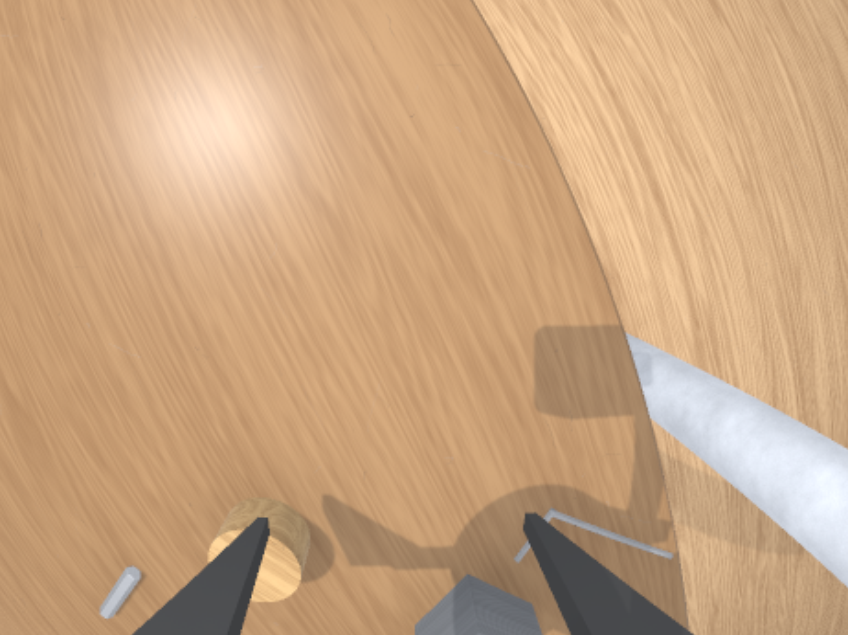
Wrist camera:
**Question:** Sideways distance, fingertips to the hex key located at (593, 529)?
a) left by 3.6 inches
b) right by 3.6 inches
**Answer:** b

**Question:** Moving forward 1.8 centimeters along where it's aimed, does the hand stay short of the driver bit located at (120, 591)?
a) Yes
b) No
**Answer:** a

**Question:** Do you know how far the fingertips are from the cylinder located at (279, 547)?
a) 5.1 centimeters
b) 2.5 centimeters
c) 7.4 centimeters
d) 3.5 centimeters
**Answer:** a

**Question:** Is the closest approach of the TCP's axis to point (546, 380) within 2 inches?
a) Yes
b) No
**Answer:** b

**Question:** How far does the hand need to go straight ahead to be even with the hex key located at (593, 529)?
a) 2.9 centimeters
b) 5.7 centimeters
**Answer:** a

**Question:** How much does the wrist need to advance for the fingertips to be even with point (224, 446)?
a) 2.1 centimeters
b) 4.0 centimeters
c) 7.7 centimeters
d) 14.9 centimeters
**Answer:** b

